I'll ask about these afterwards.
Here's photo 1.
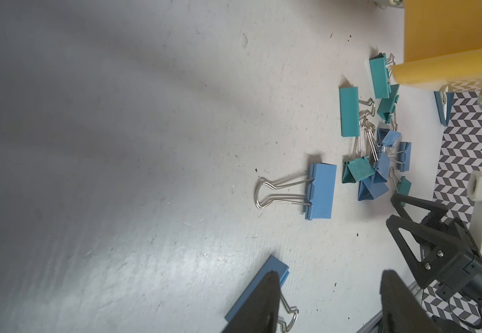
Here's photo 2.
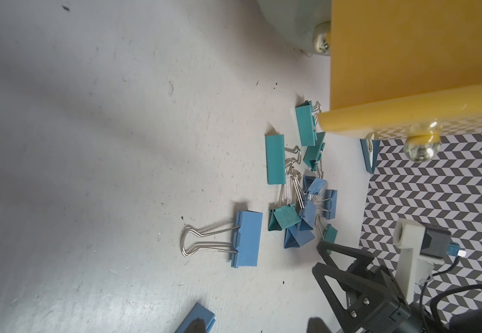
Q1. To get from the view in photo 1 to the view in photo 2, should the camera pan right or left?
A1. right

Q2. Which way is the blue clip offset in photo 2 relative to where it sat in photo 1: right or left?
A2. left

